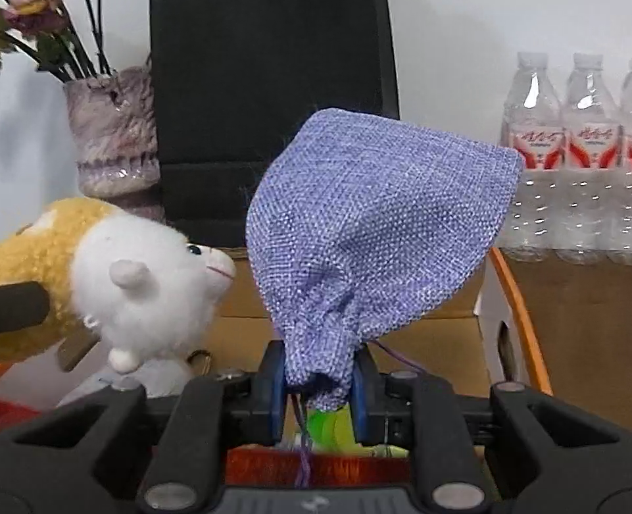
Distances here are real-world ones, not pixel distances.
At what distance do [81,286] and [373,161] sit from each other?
0.413 feet

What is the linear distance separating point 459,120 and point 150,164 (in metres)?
0.360

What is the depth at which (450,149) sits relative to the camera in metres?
0.166

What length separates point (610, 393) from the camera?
29.7cm

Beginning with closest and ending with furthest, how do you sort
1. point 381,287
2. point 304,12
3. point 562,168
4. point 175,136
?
point 381,287
point 304,12
point 562,168
point 175,136

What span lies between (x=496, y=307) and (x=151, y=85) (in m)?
0.404

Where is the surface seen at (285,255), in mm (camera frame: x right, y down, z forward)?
(-9, -1, 147)

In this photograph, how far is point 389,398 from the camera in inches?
3.89

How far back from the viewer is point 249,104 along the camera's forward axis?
0.463 meters

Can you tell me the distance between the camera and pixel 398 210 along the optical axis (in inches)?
5.86

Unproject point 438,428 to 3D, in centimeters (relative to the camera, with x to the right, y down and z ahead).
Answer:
(2.0, 2.9, 7.6)

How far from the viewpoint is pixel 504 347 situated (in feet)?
0.989

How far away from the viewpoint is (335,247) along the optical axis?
0.142 m

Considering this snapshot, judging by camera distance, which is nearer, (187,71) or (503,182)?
(503,182)

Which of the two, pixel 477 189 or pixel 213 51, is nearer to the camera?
pixel 477 189

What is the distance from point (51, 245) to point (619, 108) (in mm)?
514

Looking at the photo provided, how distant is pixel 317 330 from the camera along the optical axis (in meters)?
0.133
